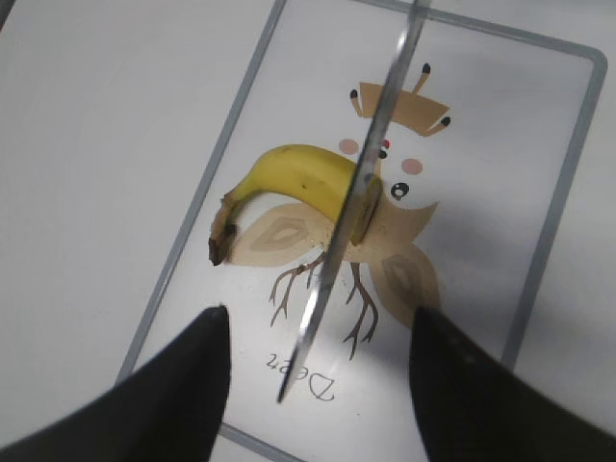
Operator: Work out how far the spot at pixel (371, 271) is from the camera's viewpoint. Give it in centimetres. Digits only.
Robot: 29.6
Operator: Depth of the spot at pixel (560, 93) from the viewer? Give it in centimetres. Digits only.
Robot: 29.8
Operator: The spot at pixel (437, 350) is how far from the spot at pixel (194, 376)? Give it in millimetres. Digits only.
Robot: 49
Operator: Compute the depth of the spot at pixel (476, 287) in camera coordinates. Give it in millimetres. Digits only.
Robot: 285
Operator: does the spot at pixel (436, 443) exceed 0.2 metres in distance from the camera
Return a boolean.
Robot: False
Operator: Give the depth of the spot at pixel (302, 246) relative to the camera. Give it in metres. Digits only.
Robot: 0.305
